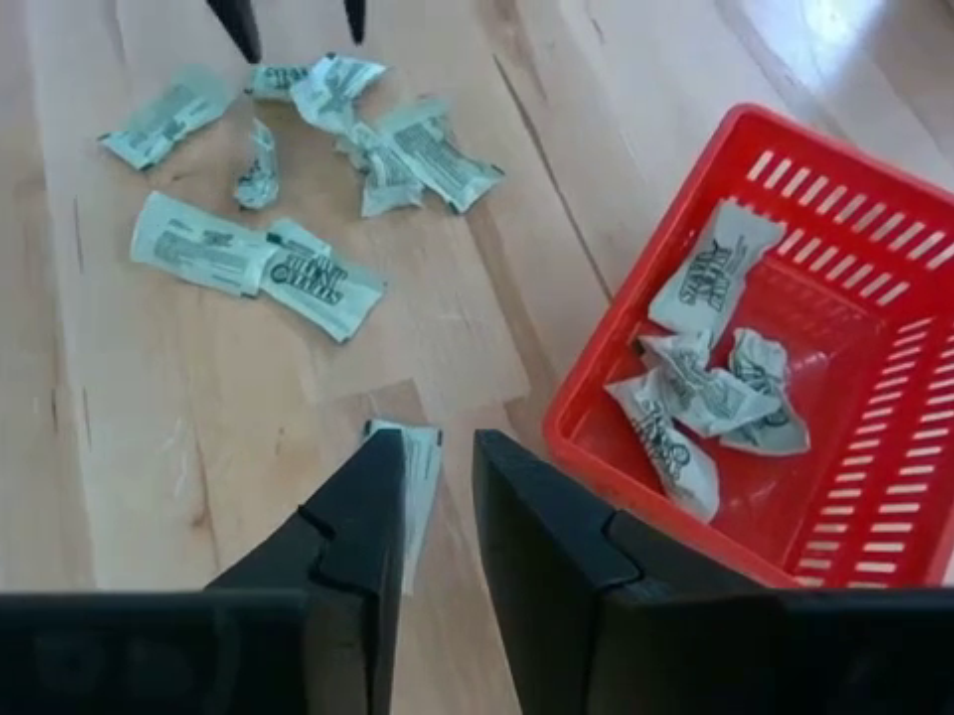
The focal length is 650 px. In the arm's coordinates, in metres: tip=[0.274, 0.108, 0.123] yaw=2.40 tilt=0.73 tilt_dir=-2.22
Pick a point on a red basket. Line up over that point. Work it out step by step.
Red basket: at (891, 285)
Spot straight below the gripper: (451, 539)
Offset right in the picture: about 0.173 m
Offset up in the picture: about 0.094 m
Picture right, in the arm's axes = (cos(yaw), sin(yaw)) = (cos(2.40), sin(2.40)) = (-0.737, 0.675)
Picture up, in the arm's axes = (-sin(yaw), cos(yaw)) = (-0.675, -0.737)
Move = offset right * picture right + offset up * picture up = 0.173 * (-0.737, 0.675) + 0.094 * (-0.675, -0.737) = (-0.191, 0.047) m
Target = tip + move = (0.274, 0.108) + (-0.191, 0.047) = (0.083, 0.155) m
Distance to move = sqrt((-0.191)^2 + 0.047^2) = 0.197 m
Lined up before the move (within 0.02 m)? 0.197 >= 0.02, so no
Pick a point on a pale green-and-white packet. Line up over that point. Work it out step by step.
Pale green-and-white packet: at (197, 100)
Spot straight below the gripper: (451, 539)
Offset right in the picture: about -0.115 m
Offset up in the picture: about 0.201 m
Picture right, in the arm's axes = (cos(yaw), sin(yaw)) = (cos(2.40), sin(2.40)) = (-0.737, 0.675)
Picture up, in the arm's axes = (-sin(yaw), cos(yaw)) = (-0.675, -0.737)
Move = offset right * picture right + offset up * picture up = -0.115 * (-0.737, 0.675) + 0.201 * (-0.675, -0.737) = (-0.051, -0.226) m
Target = tip + move = (0.274, 0.108) + (-0.051, -0.226) = (0.223, -0.118) m
Distance to move = sqrt((-0.051)^2 + (-0.226)^2) = 0.232 m
Lined up before the move (within 0.02 m)? 0.232 >= 0.02, so no
